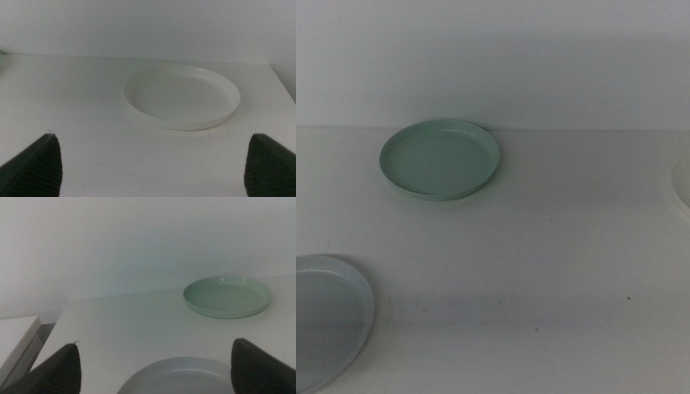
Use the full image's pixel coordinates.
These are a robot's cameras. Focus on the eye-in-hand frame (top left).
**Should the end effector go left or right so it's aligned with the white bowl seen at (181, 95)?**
right

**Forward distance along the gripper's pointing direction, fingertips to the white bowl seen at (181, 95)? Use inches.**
14.3

